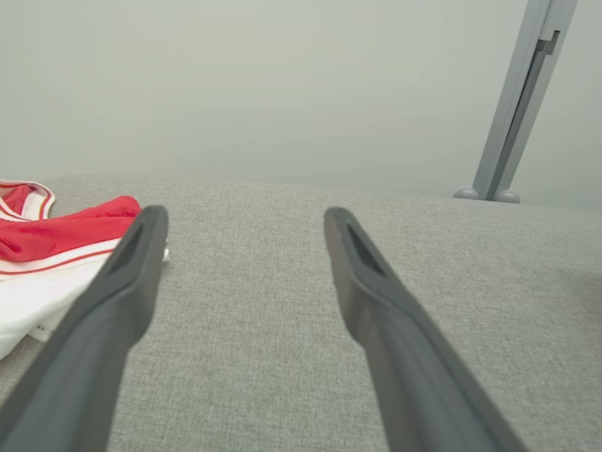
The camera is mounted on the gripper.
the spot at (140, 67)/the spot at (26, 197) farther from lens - The spot at (140, 67)
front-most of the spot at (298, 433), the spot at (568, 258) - The spot at (298, 433)
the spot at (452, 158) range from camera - 27.6 inches
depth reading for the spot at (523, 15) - 22.9 inches
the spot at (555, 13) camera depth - 23.0 inches
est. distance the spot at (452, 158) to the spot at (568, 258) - 15.2 inches
